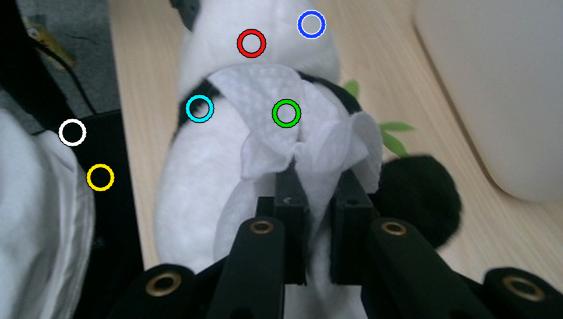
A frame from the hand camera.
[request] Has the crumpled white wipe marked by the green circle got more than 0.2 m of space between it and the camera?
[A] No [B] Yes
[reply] [A] No
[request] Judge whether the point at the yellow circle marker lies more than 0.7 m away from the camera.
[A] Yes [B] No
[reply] [B] No
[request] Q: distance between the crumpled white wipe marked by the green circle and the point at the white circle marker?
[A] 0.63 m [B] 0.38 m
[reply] [B] 0.38 m
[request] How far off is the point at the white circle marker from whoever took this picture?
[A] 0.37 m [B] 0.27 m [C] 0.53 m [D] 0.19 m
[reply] [A] 0.37 m
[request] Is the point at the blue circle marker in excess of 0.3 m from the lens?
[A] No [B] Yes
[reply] [A] No
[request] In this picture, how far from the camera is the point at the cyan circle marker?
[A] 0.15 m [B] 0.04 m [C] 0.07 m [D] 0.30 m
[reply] [A] 0.15 m
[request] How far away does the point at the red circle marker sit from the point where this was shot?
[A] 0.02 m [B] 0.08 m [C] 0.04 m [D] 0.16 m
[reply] [D] 0.16 m
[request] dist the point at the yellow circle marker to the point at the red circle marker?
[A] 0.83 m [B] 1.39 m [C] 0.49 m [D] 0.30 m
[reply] [D] 0.30 m
